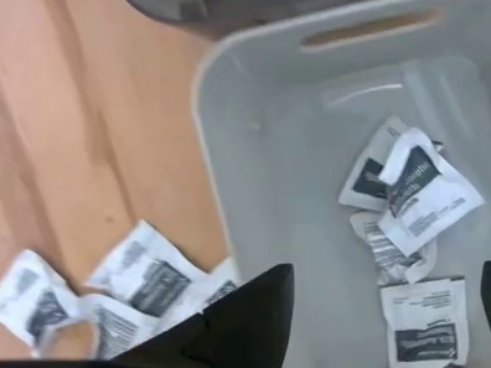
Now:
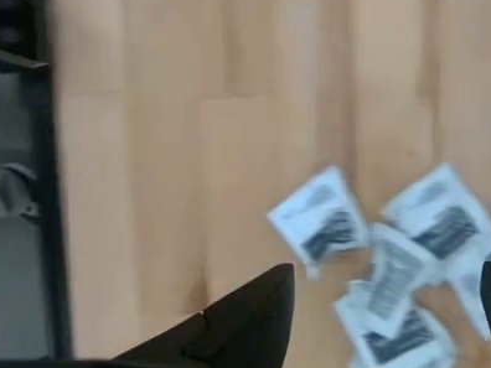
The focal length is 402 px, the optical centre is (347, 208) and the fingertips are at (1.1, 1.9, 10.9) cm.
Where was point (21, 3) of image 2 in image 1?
out of view
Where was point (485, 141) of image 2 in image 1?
[171, 193]
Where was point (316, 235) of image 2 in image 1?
[34, 318]
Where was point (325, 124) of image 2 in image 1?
[11, 208]
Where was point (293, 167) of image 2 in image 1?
out of view
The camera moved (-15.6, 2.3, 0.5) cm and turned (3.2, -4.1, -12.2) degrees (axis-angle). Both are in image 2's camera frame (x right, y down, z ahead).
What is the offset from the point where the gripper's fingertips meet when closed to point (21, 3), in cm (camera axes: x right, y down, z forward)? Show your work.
Match in image 1: out of view, so can't triangulate
Depth ≈ 22.2 cm
Right of the camera ≈ -18.2 cm
Down from the camera ≈ -11.5 cm
Offset = (right, down, depth) − fingertips = (-18.2, -11.5, 22.2) − (1.1, 1.9, 10.9) = (-19.3, -13.4, 11.3) cm
Is that point where the fingertips would close? no
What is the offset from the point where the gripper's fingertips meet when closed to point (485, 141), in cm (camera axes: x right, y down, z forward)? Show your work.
Match in image 1: (171, 193)
Lens distortion: small
Without the rotation = (171, 193) rotated by (-3.2, 4.1, 12.2) degrees = (209, 183)
Shift in x = 209 − 485 = -276 px
Pixels from centre = 209 − 347 = -138 px
Depth = (focal length × move right − pixels from centre × move ahead) / shift = (402 × (-15.6) − (-138) × 0.5) / (-276) = (-6271.2 − (-69)) / (-276) = -6202.2 / (-276) = 22.5 cm
Right of the camera = (x − centre x) × depth / focal length = (485 − 347) × 22.5 / 402 = 7.7 cm
Down from the camera = (y − centre y) × depth / focal length = (141 − 208) × 22.5 / 402 = -3.8 cm
Offset = (right, down, depth) − fingertips = (7.7, -3.8, 22.5) − (1.1, 1.9, 10.9) = (6.6, -5.7, 11.6) cm
Is that point where the fingertips would close? no
